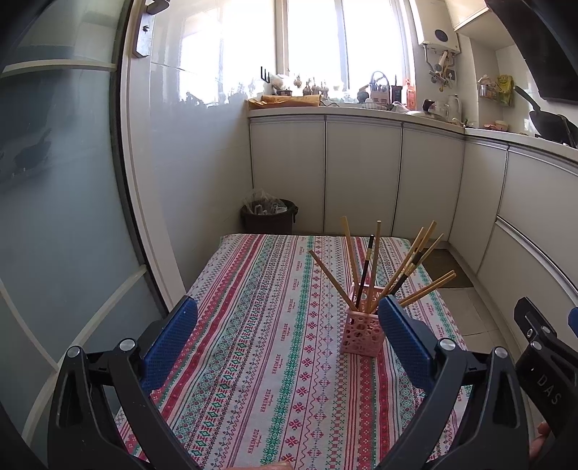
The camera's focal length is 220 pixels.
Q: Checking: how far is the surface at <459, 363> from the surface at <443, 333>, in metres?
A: 0.404 metres
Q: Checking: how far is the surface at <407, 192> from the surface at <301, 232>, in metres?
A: 0.653 metres
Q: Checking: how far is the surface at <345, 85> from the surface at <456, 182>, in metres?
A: 1.100 metres
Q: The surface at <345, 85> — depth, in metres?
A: 1.418 metres
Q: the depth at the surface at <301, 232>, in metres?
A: 1.302 metres
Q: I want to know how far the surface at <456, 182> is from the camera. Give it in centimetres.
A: 97.2 centimetres
